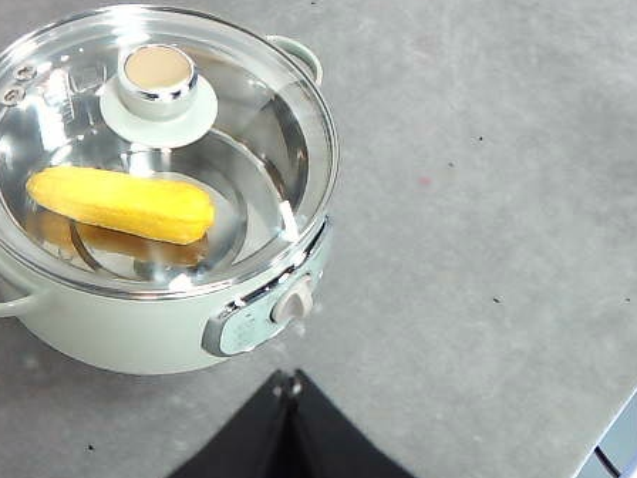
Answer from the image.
> Suppose a sheet of paper hides the photo's left half. Would most of the lid at (158, 93) be hidden?
yes
> If this photo were printed and then turned round through a full circle, which side would the corn at (171, 211) be on, left or right?
left
> Compared with the left side of the image, does the right side show less or more of the lid at (158, 93)?
less
